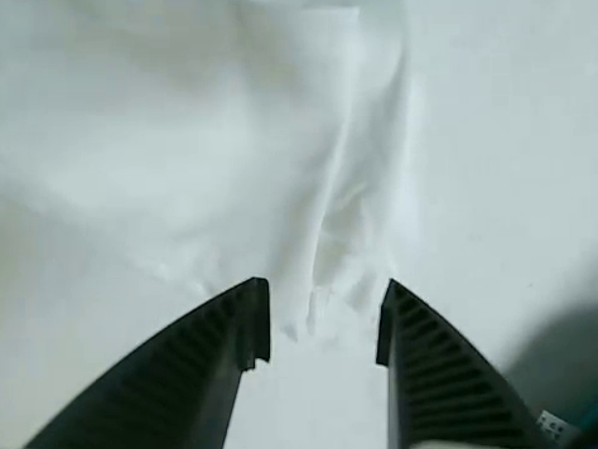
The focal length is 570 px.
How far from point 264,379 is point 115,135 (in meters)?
0.103

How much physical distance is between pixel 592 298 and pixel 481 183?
0.224 ft

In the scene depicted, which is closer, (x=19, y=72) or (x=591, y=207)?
(x=19, y=72)

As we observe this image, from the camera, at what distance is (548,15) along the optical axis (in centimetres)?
20.4

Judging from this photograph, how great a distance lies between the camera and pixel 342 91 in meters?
0.198

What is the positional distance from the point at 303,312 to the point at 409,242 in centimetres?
4.7

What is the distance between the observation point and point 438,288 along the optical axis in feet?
0.714

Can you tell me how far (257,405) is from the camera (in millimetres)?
216

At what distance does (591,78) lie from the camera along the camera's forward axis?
0.211 meters

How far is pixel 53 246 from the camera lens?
194 millimetres

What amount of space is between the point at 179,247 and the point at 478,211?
111 millimetres

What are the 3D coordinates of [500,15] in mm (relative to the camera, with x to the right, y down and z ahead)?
(71, -74, 202)

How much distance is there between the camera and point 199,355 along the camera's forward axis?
0.345 feet

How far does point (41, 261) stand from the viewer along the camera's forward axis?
19.5 cm

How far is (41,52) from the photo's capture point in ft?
0.596

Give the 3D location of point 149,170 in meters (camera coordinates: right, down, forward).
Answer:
(-0.051, -0.018, 0.194)

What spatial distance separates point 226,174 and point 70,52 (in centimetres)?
6.3

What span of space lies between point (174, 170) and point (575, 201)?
15.2 centimetres

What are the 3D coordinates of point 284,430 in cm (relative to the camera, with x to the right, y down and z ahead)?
(-0.6, 7.9, 21.9)
